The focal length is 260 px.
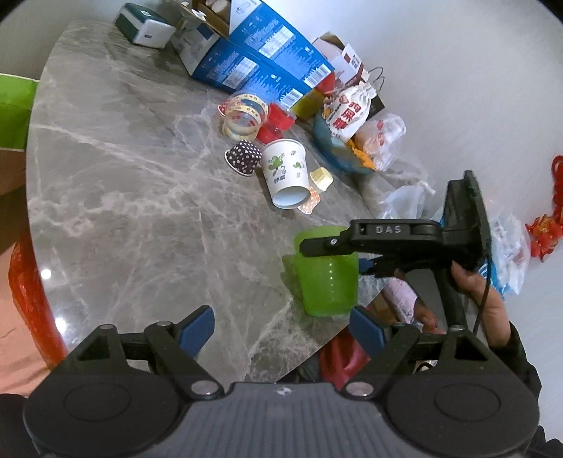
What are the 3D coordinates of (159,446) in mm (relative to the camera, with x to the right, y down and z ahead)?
(-24, 39, 37)

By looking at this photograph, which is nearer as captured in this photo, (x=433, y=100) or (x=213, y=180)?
(x=213, y=180)

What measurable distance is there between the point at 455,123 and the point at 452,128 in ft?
0.081

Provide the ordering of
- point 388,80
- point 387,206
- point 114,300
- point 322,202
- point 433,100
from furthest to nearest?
1. point 388,80
2. point 433,100
3. point 387,206
4. point 322,202
5. point 114,300

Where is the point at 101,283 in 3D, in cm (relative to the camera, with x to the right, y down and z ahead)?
(-12.0, 2.1, 14.6)

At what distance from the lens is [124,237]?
17.5 centimetres

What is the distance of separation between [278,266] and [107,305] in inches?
7.39

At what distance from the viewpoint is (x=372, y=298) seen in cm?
42.7

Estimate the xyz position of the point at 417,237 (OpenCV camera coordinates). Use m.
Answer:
(0.113, -0.011, 0.197)

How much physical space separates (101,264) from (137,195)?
0.257 feet

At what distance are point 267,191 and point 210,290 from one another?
0.200 metres

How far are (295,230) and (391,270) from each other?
14.2 centimetres

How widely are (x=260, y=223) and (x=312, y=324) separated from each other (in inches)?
5.19

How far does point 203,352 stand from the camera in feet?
0.574

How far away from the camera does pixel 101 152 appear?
0.192m

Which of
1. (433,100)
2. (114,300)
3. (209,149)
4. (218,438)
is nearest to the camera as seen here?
(218,438)

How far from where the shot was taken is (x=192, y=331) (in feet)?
0.357

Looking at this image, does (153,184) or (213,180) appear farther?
(213,180)

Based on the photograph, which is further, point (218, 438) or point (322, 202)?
point (322, 202)

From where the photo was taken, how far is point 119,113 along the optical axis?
23.1 centimetres

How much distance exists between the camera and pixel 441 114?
856mm

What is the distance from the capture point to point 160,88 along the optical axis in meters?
0.319

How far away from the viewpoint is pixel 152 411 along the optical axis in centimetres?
4.7
